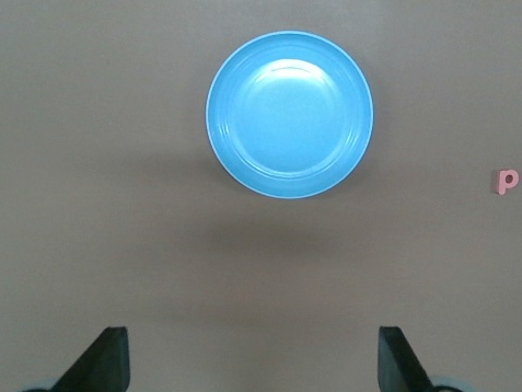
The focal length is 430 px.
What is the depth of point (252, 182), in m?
0.521
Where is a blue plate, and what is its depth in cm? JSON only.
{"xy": [289, 115], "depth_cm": 52.0}
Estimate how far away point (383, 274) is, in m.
0.571
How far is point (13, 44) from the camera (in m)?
0.500
